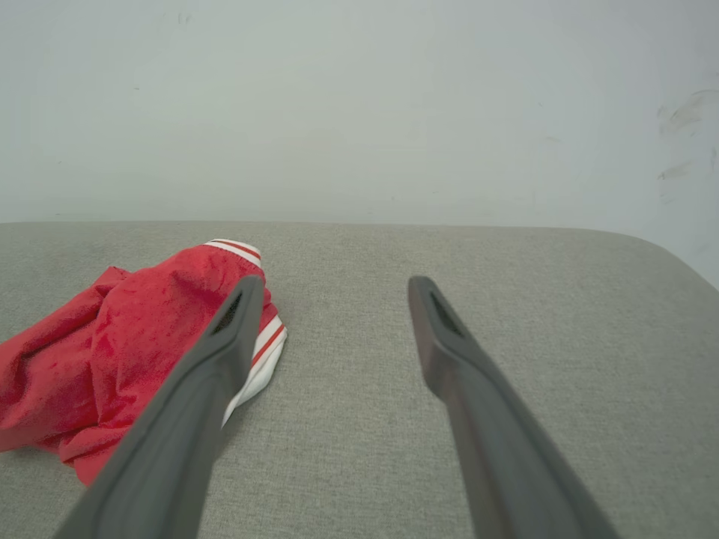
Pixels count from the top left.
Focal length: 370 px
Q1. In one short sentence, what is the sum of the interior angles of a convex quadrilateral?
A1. The interior angles of a convex quadrilateral sum to 360 degrees.

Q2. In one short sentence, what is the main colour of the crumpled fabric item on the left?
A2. The crumpled fabric item is mainly red.

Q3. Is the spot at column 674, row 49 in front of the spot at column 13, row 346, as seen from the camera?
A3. no

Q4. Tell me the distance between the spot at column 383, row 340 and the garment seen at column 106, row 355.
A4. Looks like 0.20 metres.

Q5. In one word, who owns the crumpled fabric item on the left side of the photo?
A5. Unknown

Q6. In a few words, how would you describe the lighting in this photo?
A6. Soft and fairly even.

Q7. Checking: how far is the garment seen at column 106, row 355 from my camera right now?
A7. About 0.21 metres from the camera.

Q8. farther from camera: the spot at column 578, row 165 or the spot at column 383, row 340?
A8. The spot at column 578, row 165 is the more distant one.

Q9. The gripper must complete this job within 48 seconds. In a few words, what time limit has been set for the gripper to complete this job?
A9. 48 seconds

